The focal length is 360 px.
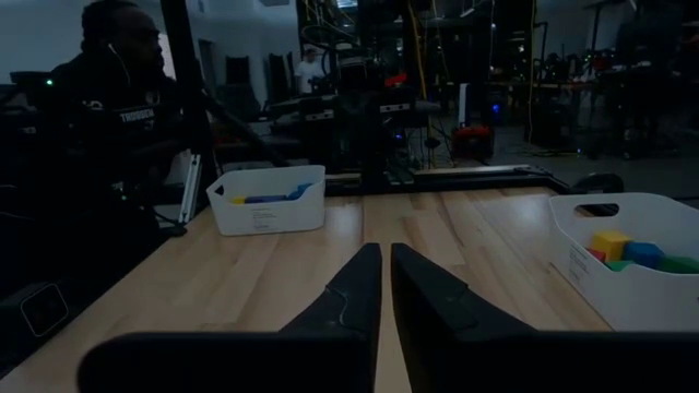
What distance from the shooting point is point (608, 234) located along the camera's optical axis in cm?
44.3

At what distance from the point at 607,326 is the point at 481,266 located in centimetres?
14.7

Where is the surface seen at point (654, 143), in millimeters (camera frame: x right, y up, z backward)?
(3252, 584, -3793)

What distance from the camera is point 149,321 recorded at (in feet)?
1.28

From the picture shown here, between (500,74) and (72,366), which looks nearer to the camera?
(72,366)

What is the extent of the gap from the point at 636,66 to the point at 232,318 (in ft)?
16.07

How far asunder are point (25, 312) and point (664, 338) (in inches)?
19.18

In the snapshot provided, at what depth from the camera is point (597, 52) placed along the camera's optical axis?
4.00m

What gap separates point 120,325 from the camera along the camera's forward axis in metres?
0.39

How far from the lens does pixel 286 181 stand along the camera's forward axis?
0.69m

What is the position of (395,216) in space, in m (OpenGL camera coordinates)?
(0.077, -0.034, -0.635)

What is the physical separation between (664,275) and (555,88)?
4834mm

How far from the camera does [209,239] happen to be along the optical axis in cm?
58.7

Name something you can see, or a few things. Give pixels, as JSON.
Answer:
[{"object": "person", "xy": [121, 99]}]

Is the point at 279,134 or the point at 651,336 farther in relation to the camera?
the point at 279,134

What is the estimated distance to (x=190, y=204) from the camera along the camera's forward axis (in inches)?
27.34

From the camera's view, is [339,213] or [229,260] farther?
[339,213]

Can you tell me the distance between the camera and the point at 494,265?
456 millimetres
